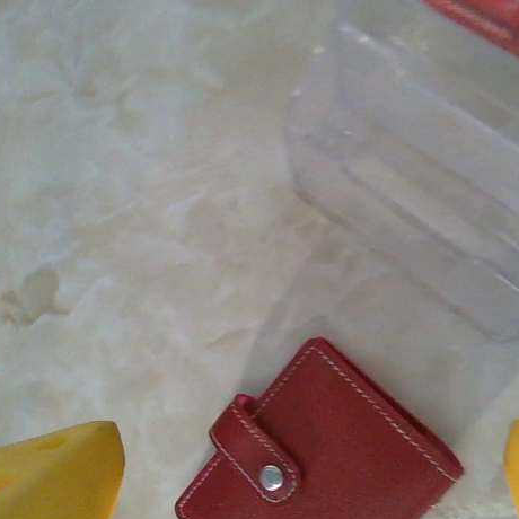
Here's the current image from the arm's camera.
State the lateral offset of the card holder at (x=328, y=457) with respect to the gripper tips. Use cm.
Answer: right: 0.6cm
How far forward along the approach axis does the card holder at (x=328, y=457) sit relative to the gripper's fingertips?
(A) 3.4cm
(B) 5.7cm
(C) 2.0cm
(D) 1.2cm
Answer: B
